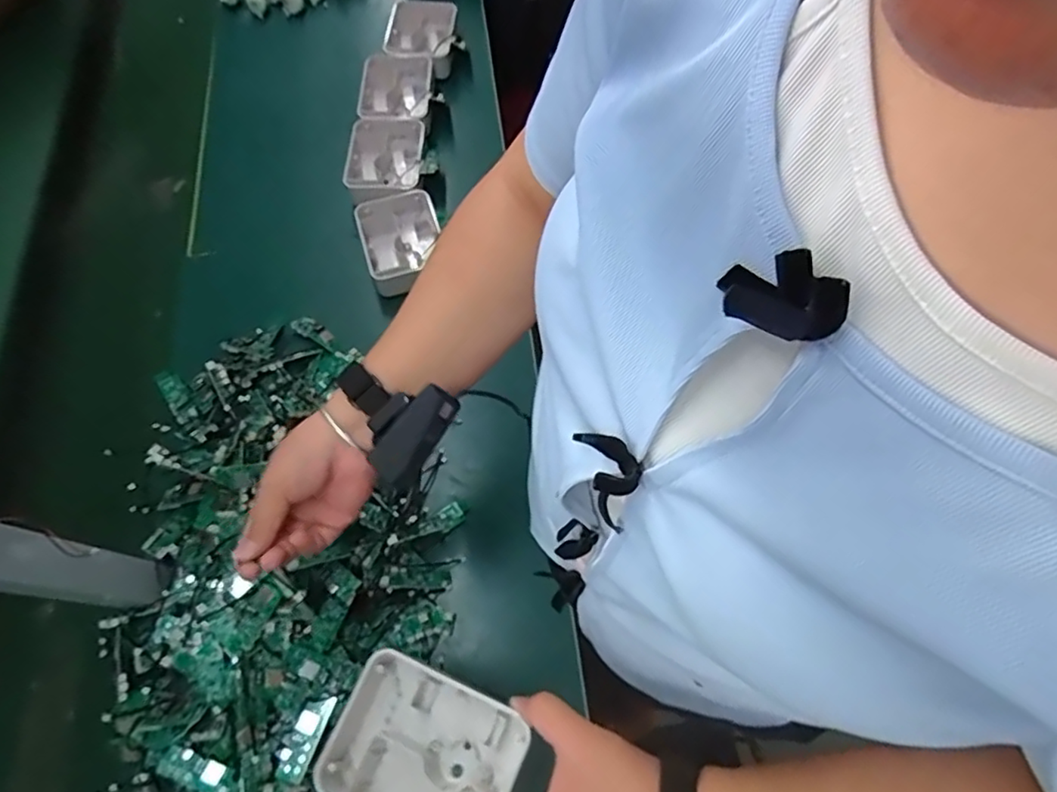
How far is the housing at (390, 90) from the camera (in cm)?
89.1
